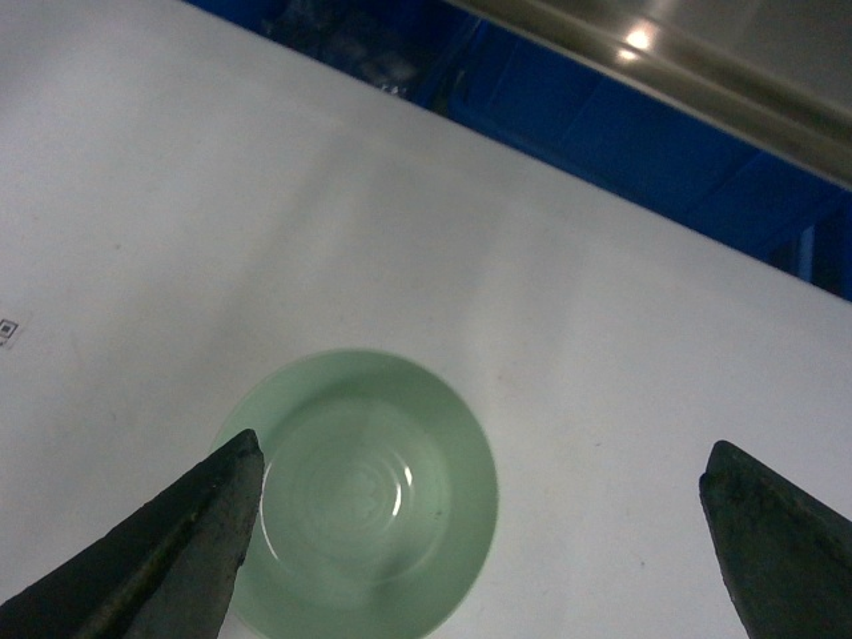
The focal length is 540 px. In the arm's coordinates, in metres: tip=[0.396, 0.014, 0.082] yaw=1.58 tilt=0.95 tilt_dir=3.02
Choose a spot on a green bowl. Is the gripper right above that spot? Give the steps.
Green bowl: pixel (361, 486)
Going straight down, the gripper lands at: (396, 520)
Offset right in the image ≈ -0.017 m
Offset up in the image ≈ 0.014 m
Image right, in the arm's axes = (cos(yaw), sin(yaw)) = (cos(1.58), sin(1.58)) = (-0.009, 1.000)
Image up, in the arm's axes = (-sin(yaw), cos(yaw)) = (-1.000, -0.009)
Move = offset right × image right + offset up × image up = -0.017 × (-0.009, 1.000) + 0.014 × (-1.000, -0.009) = (-0.014, -0.017) m
New position = tip + move = (0.396, 0.014) + (-0.014, -0.017) = (0.382, -0.003) m
Distance to move = √((-0.014)² + (-0.017)²) = 0.022 m
Lined up (within 0.02 m)? 0.022 ≥ 0.02, so no
